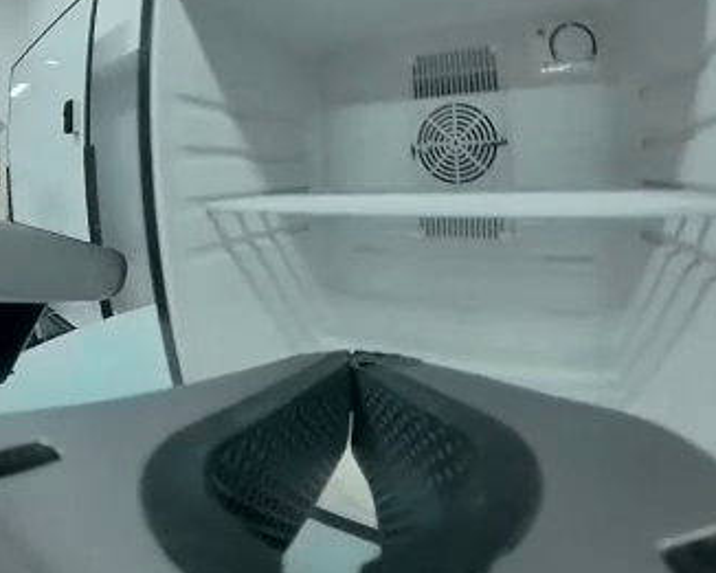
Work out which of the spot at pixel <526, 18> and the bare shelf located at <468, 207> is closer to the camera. The bare shelf located at <468, 207>.
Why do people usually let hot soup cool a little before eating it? to avoid burning their mouth
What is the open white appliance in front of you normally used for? keeping food and drinks cold
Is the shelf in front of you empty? yes, it's empty
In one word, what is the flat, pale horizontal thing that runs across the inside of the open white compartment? shelf
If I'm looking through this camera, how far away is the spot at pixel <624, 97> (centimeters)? ~22 centimeters.
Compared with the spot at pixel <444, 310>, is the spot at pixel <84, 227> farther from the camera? Yes.
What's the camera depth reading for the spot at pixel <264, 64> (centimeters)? ~27 centimeters.
